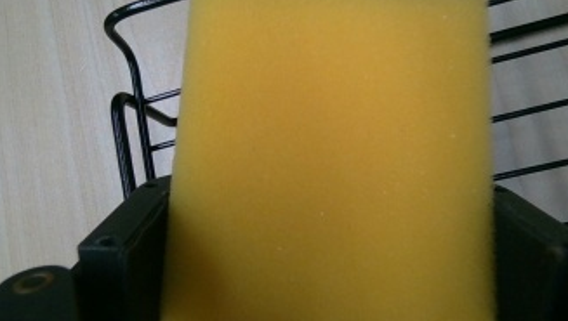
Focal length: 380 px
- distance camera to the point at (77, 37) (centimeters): 18.0
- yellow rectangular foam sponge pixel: (334, 177)
